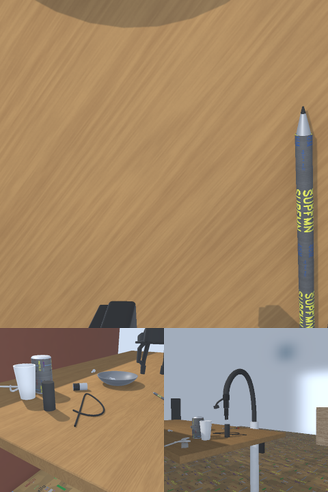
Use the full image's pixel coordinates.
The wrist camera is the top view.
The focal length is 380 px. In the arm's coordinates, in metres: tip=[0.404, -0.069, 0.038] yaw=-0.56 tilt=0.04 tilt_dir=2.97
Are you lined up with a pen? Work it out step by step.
Pen: pixel (305, 220)
Going straight down, the gripper lands at: (223, 205)
Gap right in the image ≈ 0.036 m
Gap up in the image ≈ -0.003 m
Image right, in the arm's axes = (cos(yaw), sin(yaw)) = (cos(-0.56), sin(-0.56)) = (0.847, -0.531)
Image up, in the arm's axes = (-sin(yaw), cos(yaw)) = (0.531, 0.847)
Move = gap right × image right + gap up × image up = 0.036 × (0.847, -0.531) + (-0.003) × (0.531, 0.847) = (0.029, -0.022) m
New position = tip + move = (0.404, -0.069) + (0.029, -0.022) = (0.433, -0.091) m
Distance to move = √(0.029² + (-0.022)²) = 0.036 m
Lined up (within 0.02 m)? 0.036 ≥ 0.02, so no
